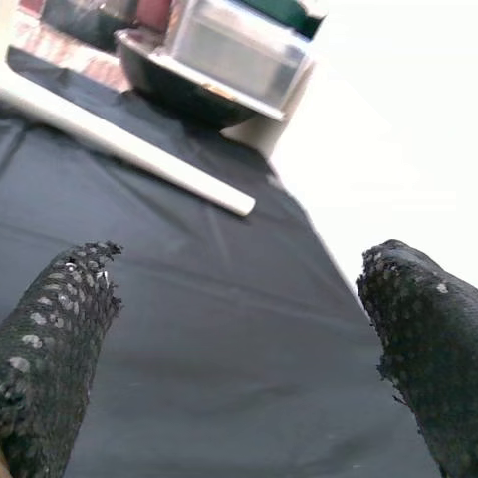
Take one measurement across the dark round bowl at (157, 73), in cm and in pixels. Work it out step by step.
True size ≈ 29.6 cm
Edge pixels: (116, 42), (229, 127)
Size in the image = √((229 - 116)² + (127 - 42)²) = 141 px
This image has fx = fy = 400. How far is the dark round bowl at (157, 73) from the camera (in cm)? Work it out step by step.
Depth = focal length × true size / size in the image = 400 × 29.6 / 141 = 84.0 cm
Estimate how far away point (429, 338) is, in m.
0.073
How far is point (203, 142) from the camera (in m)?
0.762
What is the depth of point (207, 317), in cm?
33.8
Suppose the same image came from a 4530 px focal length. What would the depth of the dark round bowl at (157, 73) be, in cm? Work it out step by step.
Depth = focal length × true size / size in the image = 4530 × 29.6 / 141 = 951.0 cm
